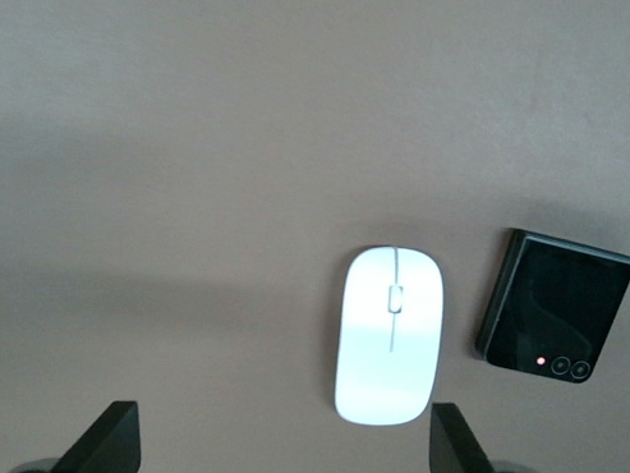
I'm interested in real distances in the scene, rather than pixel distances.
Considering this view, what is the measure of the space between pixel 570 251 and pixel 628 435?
0.144 m

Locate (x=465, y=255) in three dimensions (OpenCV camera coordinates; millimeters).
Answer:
(90, 11, 296)

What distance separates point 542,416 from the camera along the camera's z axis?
32.0cm

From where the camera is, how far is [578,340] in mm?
300

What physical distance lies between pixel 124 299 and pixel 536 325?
246mm

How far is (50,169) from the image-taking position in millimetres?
275

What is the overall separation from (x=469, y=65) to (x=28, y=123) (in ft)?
0.801

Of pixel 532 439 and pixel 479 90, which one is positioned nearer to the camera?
pixel 479 90

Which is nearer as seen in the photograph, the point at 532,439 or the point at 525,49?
the point at 525,49

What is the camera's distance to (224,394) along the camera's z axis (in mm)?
307

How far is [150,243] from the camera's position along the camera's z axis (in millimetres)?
286

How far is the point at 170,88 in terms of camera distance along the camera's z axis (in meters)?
0.269

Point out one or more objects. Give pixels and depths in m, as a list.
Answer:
- mouse [389,334]: 0.279 m
- phone [555,310]: 0.295 m

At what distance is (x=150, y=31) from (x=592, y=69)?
0.245 meters

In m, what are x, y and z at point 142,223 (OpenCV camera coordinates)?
(-0.099, -0.008, 0.283)

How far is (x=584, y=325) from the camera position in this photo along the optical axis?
0.298m

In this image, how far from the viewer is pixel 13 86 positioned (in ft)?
0.870

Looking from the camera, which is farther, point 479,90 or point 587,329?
point 587,329
